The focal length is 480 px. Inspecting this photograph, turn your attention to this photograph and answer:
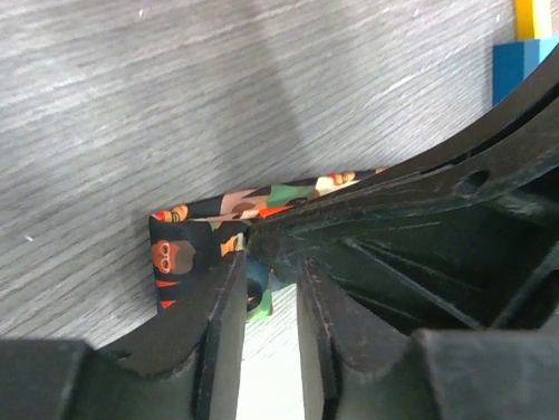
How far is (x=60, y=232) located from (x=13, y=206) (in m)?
0.015

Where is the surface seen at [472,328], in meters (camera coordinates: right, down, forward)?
(0.055, 0.034, 0.137)

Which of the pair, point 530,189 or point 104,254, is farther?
point 104,254

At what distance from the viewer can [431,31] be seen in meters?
0.260

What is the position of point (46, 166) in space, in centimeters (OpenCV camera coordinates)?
(-6.7, -1.2, 13.8)

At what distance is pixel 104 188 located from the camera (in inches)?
5.91

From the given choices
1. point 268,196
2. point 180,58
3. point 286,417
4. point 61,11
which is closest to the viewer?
point 61,11

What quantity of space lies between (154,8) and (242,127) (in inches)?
2.05

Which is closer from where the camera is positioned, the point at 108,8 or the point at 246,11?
the point at 108,8

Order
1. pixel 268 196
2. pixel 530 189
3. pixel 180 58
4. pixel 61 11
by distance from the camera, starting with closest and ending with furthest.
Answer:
pixel 530 189 → pixel 61 11 → pixel 180 58 → pixel 268 196

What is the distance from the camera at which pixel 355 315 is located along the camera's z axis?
0.309 feet

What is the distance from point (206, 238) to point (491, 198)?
88mm

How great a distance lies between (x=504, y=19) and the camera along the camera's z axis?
316 mm

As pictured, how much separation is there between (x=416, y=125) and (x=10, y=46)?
197 millimetres

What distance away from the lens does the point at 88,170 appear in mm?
146

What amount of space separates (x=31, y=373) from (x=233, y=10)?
6.51 inches

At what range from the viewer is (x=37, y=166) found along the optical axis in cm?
13.7

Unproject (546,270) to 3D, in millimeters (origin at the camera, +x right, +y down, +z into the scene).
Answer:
(66, 15, 119)

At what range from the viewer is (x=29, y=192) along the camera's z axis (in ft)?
0.446

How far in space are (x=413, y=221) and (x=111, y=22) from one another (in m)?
0.109

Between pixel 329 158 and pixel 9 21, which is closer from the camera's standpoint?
pixel 9 21

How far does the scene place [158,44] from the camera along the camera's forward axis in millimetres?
157

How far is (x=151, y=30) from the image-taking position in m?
0.155
